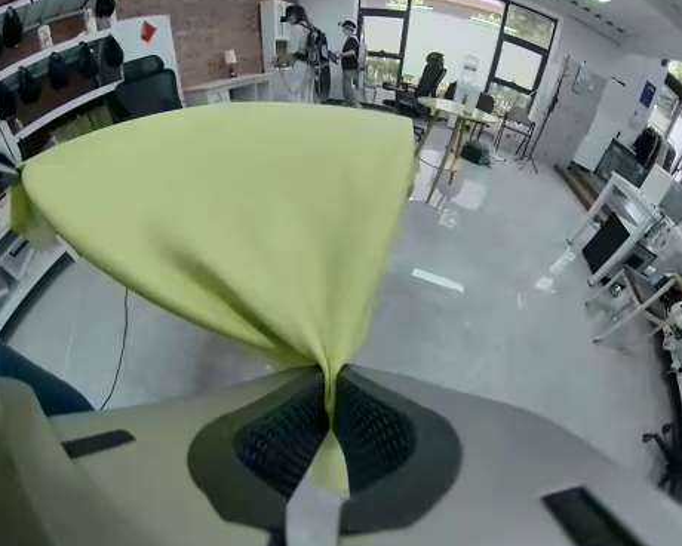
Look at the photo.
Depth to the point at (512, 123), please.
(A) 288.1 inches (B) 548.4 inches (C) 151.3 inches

(C) 151.3 inches

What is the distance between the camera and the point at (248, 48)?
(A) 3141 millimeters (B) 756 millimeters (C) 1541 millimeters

(A) 3141 millimeters

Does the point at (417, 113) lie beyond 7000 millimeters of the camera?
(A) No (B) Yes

(A) No

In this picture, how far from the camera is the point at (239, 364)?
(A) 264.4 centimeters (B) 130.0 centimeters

(B) 130.0 centimeters

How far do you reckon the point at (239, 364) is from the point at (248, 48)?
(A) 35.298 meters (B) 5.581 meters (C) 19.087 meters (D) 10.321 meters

(B) 5.581 meters

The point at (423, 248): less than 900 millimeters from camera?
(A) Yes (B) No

(B) No

